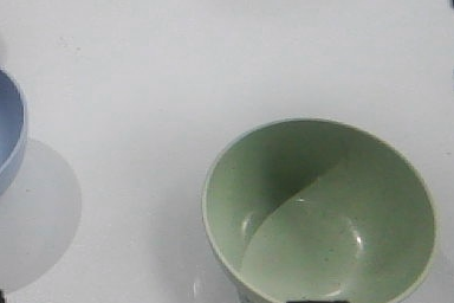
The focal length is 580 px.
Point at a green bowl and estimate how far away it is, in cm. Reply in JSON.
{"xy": [318, 213], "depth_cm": 39.0}
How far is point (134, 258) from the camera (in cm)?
38.5
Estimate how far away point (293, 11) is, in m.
0.505
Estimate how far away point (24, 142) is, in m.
0.379
